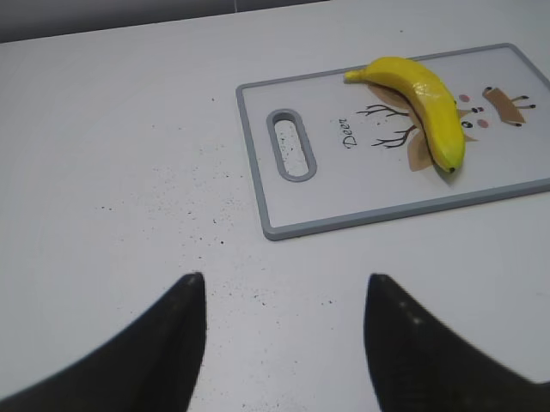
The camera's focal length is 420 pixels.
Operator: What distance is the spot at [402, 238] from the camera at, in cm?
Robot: It's about 37.8 centimetres away.
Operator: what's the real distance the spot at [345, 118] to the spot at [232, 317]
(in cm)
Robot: The distance is about 25.0 centimetres.
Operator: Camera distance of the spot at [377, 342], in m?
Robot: Roughly 0.106 metres.
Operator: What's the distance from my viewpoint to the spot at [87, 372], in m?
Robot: That's 0.072 metres.
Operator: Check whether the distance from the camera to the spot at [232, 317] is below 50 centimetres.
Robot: yes
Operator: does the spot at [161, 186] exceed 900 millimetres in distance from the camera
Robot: no
